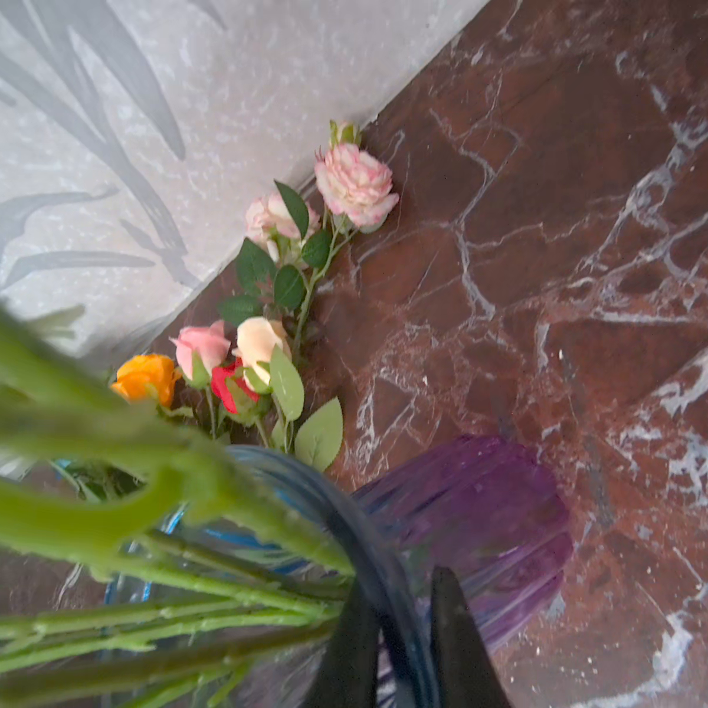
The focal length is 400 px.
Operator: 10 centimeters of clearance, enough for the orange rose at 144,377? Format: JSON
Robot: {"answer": true}
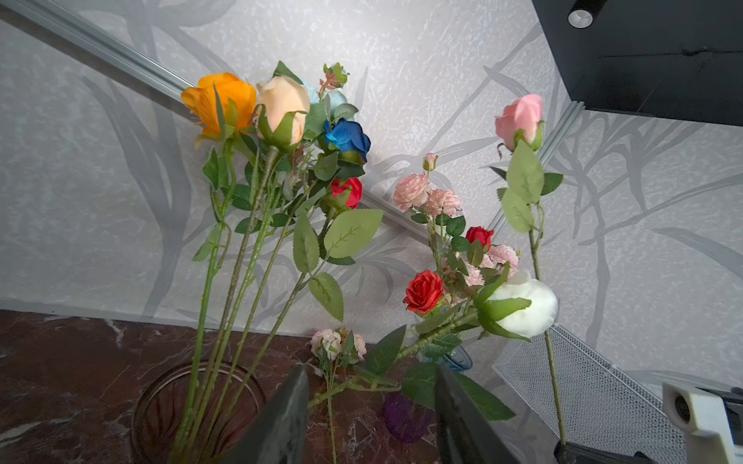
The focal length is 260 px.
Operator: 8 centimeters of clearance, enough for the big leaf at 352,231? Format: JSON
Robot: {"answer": true}
